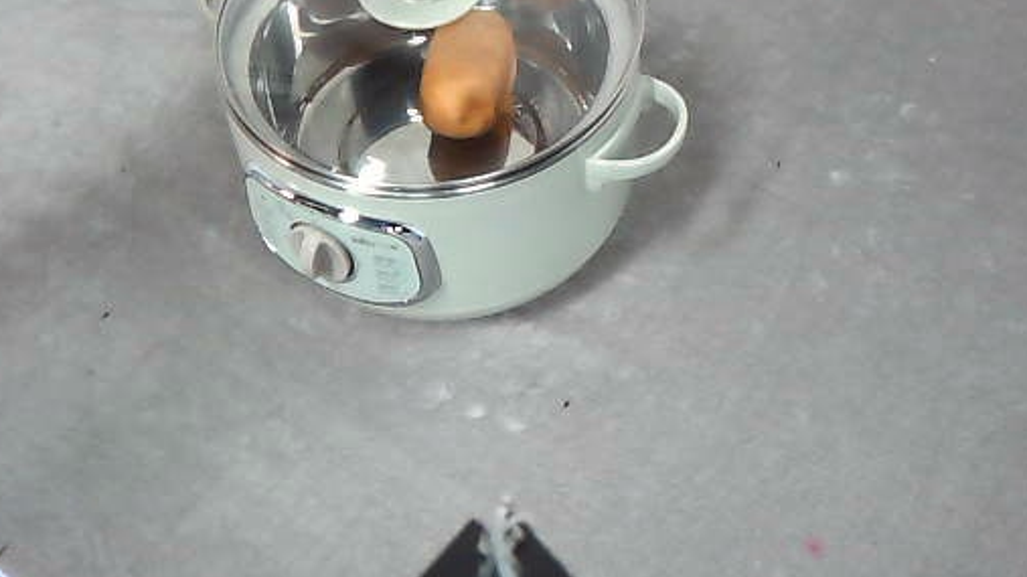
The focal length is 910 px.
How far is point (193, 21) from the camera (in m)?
0.712
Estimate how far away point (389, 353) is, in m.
0.564
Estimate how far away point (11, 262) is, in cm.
60.4
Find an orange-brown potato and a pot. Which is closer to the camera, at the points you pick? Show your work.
Orange-brown potato: at (466, 73), depth ≈ 53.8 cm
Pot: at (436, 205), depth ≈ 46.0 cm
Comparison: 46.0 < 53.8
Closer to the camera: pot
